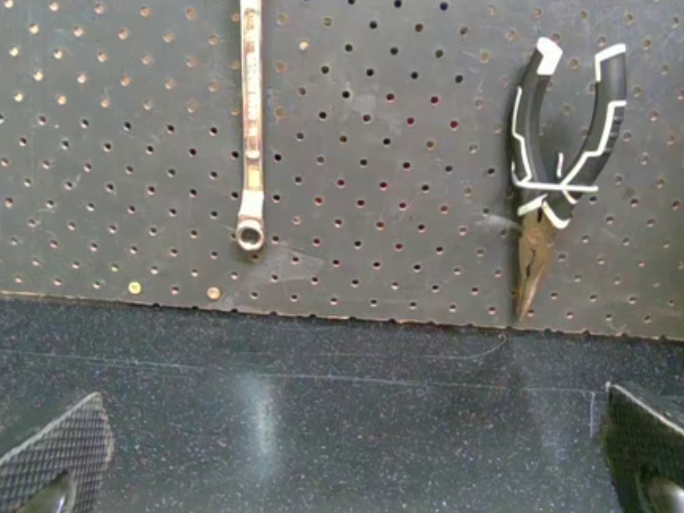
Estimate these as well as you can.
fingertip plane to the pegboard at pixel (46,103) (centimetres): 22.4
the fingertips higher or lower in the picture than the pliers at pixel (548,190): lower
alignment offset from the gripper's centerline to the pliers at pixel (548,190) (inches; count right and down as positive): +3.9, +1.2
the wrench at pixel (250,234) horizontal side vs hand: left
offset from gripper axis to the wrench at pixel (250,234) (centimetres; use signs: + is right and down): -7.3, +7.3
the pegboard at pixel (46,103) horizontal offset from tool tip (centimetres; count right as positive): -19.2
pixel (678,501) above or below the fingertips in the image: below
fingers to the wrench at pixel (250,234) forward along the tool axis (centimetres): 21.4
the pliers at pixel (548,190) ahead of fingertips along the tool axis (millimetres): 195
